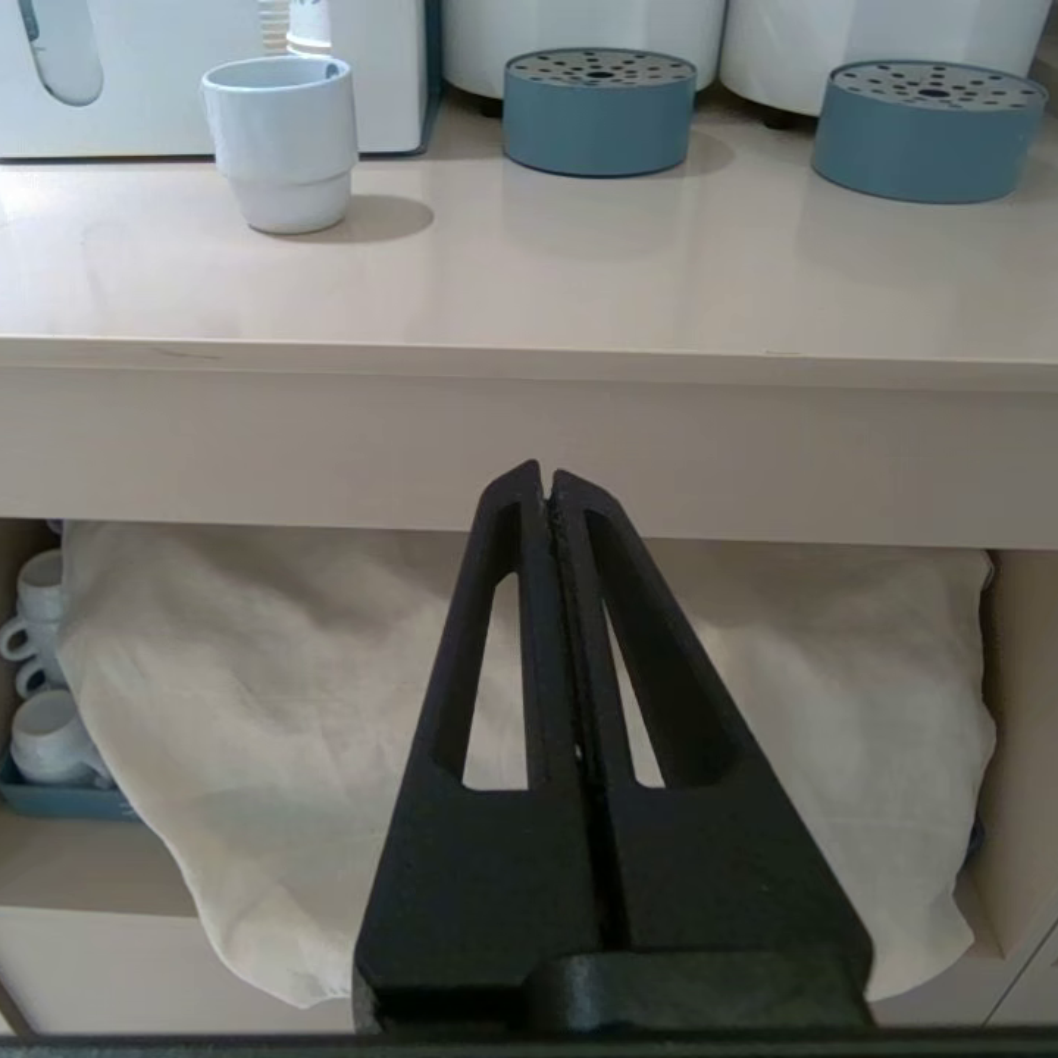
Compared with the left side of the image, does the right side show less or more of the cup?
Less.
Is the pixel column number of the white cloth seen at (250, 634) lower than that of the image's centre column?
Yes.
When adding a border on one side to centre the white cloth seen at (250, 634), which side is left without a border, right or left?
Right.
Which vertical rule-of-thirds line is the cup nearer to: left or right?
Left.
